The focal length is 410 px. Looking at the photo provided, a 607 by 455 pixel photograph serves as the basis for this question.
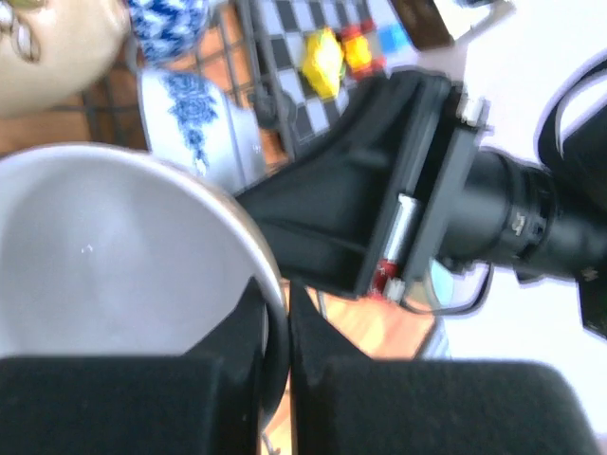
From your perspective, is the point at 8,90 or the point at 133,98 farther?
the point at 133,98

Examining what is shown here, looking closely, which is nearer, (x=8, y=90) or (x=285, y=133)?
(x=8, y=90)

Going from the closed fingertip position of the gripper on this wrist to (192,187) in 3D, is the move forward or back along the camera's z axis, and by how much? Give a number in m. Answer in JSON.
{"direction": "back", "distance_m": 0.040}

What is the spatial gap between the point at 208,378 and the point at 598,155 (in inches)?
7.72

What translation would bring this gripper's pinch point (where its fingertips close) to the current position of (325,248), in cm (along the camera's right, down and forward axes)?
(1.9, -1.0, 3.7)

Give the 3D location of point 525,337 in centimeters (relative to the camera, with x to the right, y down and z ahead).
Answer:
(40.4, 20.1, 76.2)

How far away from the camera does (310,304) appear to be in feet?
0.36

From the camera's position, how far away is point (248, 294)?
0.12 m

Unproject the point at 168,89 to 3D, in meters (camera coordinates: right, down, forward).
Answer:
(-0.070, -0.072, 0.209)

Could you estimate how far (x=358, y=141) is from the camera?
17.0 centimetres

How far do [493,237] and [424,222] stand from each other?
42mm

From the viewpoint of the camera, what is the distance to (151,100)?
201mm

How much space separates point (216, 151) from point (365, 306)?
400 millimetres

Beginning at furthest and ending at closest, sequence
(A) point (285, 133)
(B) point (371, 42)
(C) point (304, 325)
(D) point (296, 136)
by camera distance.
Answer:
1. (B) point (371, 42)
2. (D) point (296, 136)
3. (A) point (285, 133)
4. (C) point (304, 325)

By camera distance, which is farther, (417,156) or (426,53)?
(426,53)

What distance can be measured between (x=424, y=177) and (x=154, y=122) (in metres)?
0.13

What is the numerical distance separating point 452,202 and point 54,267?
161 mm

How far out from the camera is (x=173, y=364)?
0.04 metres

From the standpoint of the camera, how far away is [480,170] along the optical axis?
0.609 feet

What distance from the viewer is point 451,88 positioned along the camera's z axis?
16.5 cm

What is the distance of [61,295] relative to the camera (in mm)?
158

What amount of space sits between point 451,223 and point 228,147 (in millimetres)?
118

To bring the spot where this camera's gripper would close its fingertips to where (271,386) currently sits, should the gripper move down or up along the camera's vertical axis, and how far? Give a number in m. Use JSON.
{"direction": "down", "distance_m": 0.023}

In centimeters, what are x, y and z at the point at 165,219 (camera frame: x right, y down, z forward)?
(-5.5, -0.3, 15.9)

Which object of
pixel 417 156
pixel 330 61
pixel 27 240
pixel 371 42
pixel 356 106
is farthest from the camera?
pixel 371 42

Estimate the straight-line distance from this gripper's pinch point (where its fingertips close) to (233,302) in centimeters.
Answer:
3.0

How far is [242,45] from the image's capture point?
0.38 m
